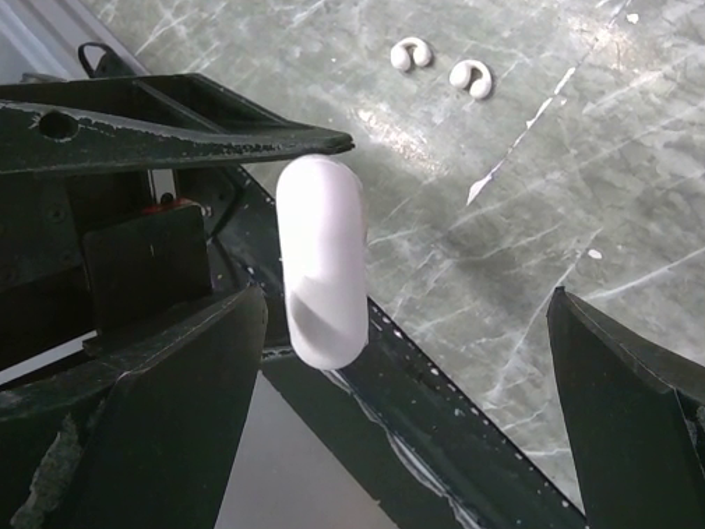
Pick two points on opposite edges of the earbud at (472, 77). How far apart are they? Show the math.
True span ≈ 2.6 cm
Endpoints: (455, 67), (490, 87)
Apparent span = √((490 - 455)² + (87 - 67)²) = 40 px
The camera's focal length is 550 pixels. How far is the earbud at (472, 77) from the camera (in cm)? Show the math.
Depth = focal length · true span / apparent span = 550 · 2.6 / 40 = 35.8 cm
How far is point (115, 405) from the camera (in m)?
0.079
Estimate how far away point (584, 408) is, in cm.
11.4
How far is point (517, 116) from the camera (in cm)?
35.6
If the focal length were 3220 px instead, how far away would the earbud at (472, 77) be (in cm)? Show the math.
Depth = focal length · true span / apparent span = 3220 · 2.6 / 40 = 209.3 cm
